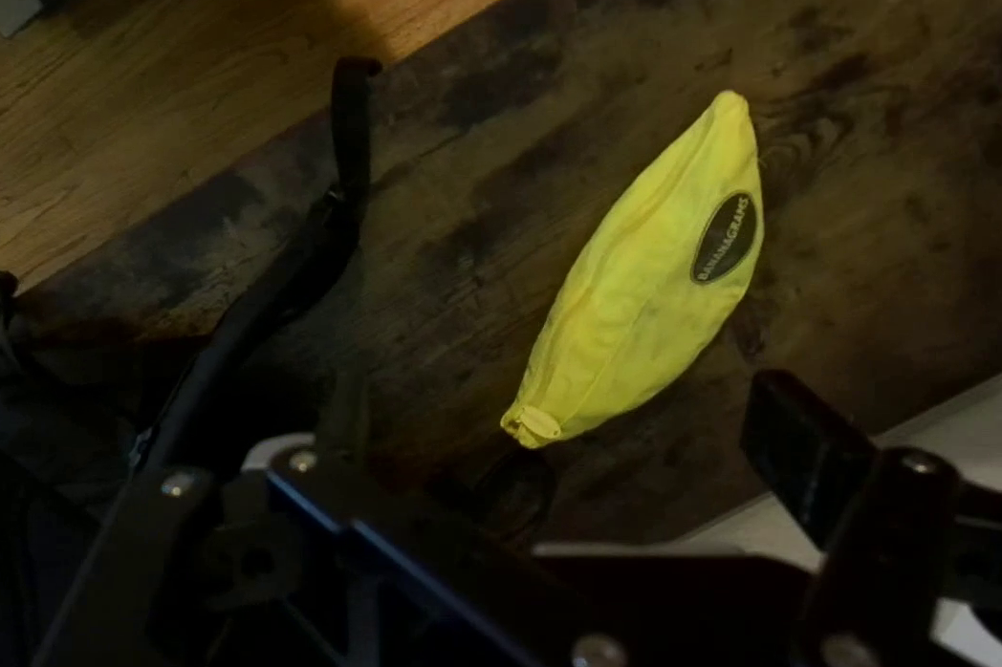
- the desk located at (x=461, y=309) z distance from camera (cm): 42.2
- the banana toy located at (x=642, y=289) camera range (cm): 36.7
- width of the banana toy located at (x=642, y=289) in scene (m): 0.086
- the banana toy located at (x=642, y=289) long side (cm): 19.9
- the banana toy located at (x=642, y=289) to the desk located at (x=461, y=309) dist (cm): 10.8
